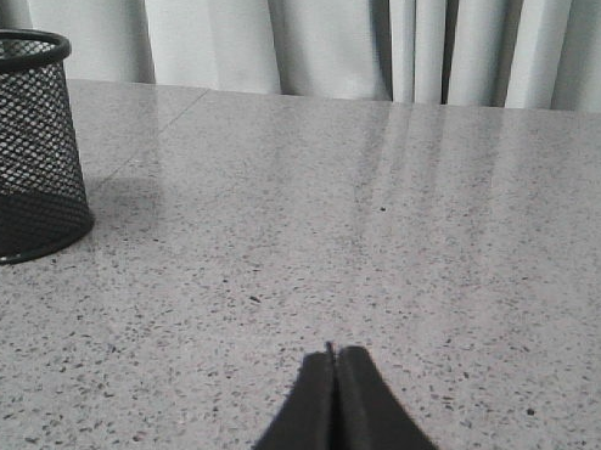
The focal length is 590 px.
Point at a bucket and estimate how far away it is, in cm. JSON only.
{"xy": [6, 147], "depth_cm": 27.0}
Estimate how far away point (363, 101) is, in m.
0.578
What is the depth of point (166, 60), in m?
0.600
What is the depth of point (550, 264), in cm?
31.0
